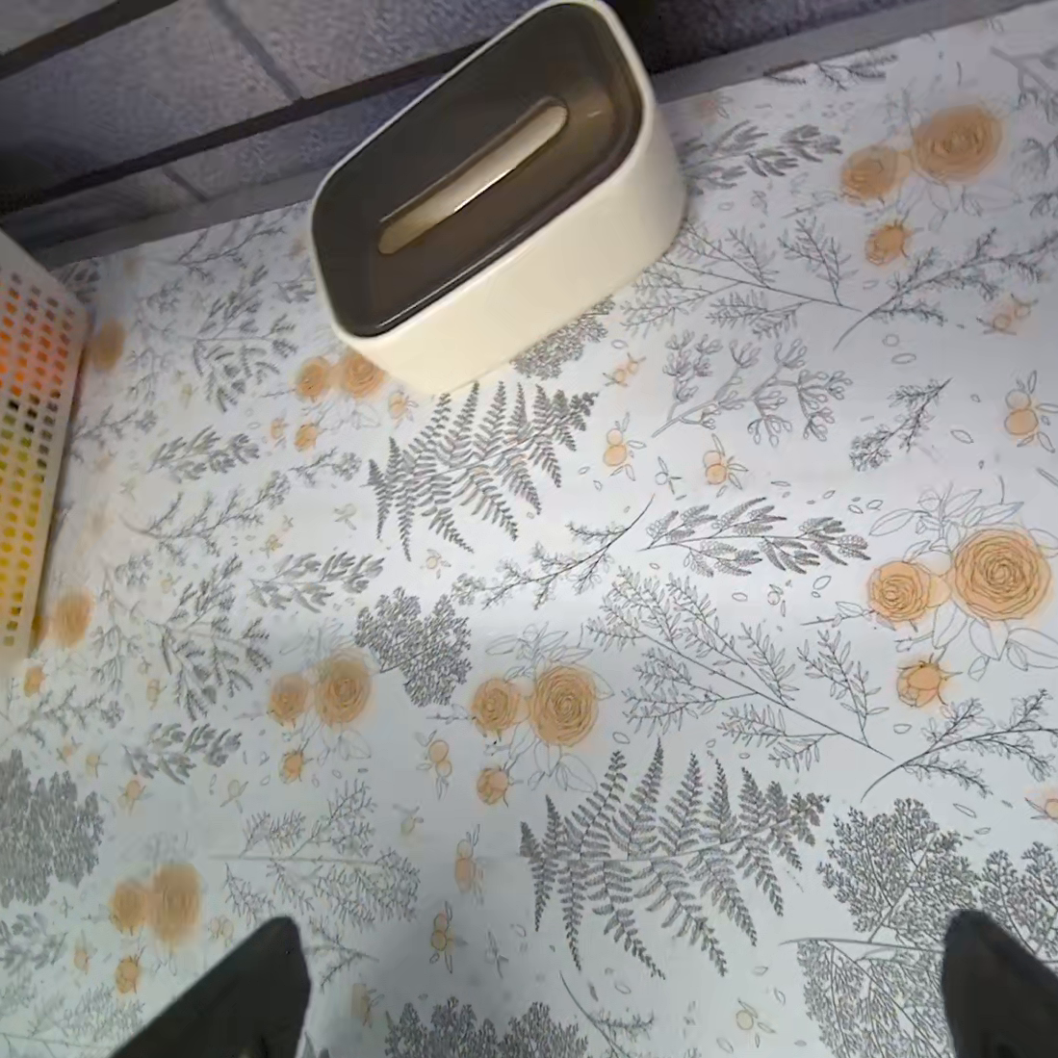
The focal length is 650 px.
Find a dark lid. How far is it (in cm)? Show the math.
Position in the image: (541, 102)
Opposite edges: (323, 278), (622, 56)
Span in the image = √((622 − 323)² + (278 − 56)²) = 372 px
Physical span ≈ 18.7 cm
Depth = focal length × physical span / span in the image = 650 × 18.7 / 372 = 32.7 cm
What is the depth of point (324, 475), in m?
0.426
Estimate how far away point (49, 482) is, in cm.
49.5
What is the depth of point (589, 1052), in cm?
31.3
